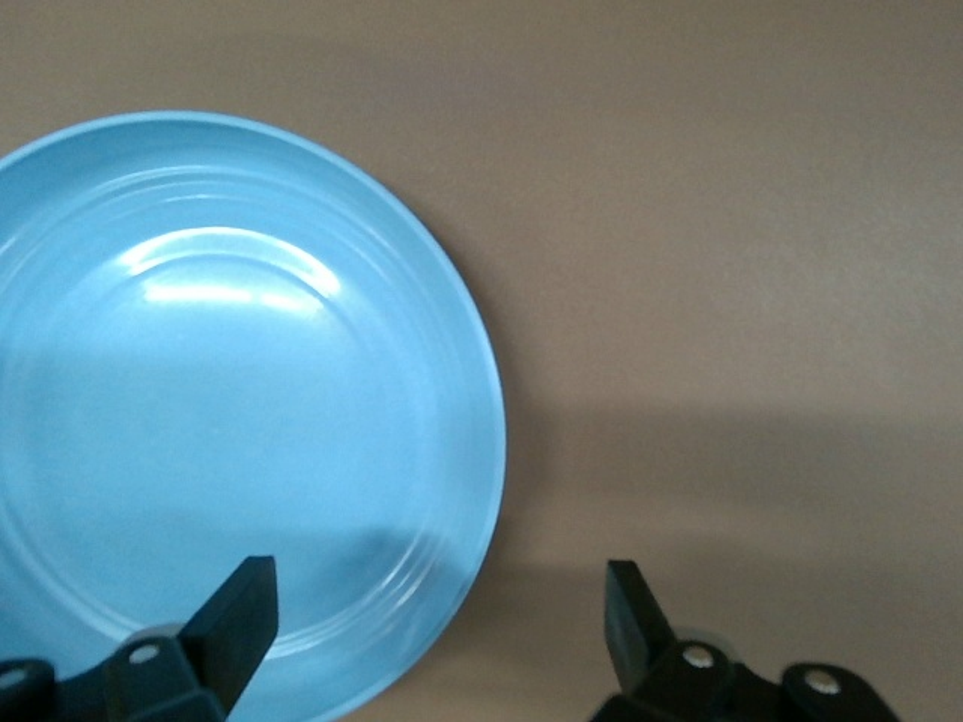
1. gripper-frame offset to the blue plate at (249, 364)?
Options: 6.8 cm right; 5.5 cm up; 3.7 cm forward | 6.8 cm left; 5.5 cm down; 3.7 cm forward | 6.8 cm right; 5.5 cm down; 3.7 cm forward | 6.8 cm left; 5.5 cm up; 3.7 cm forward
6.8 cm left; 5.5 cm up; 3.7 cm forward
